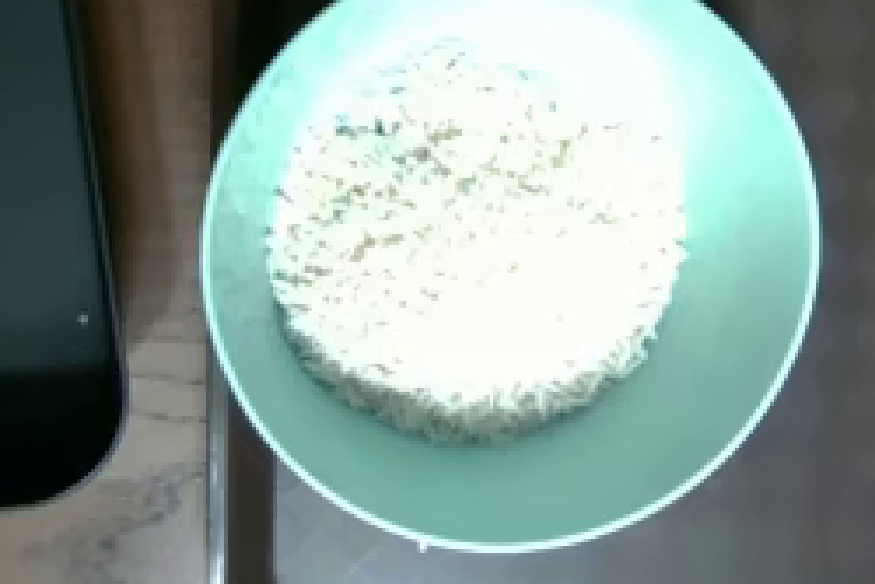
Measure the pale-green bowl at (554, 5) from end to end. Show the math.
True size ≈ 11.9 cm
Edge pixels: (325, 495), (695, 2)
Size in the image = √((695 − 325)² + (495 − 2)²) = 616 px
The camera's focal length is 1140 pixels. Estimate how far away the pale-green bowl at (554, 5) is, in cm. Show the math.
Depth = focal length × true size ÷ size in the image = 1140 × 11.9 ÷ 616 = 22.0 cm
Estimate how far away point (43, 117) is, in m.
0.26
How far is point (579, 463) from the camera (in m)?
0.25
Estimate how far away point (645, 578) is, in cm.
28.1
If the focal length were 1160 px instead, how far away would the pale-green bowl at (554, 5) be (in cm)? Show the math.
Depth = focal length × true size ÷ size in the image = 1160 × 11.9 ÷ 616 = 22.4 cm
